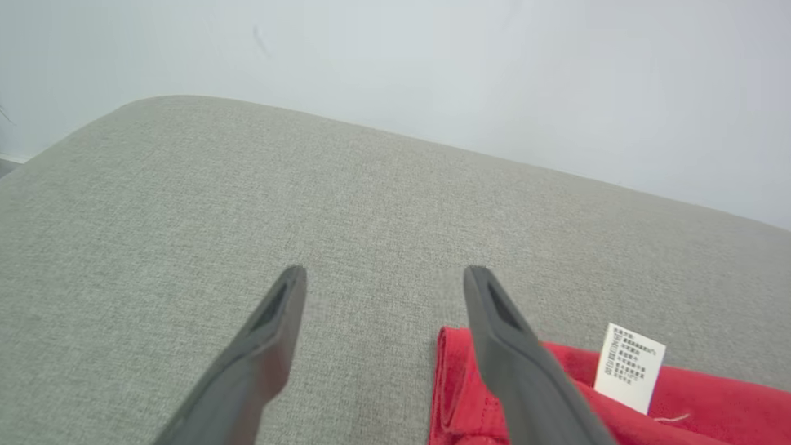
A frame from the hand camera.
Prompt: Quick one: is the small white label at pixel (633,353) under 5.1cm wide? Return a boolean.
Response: true

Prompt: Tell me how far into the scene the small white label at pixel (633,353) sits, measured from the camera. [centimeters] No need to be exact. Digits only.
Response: 16

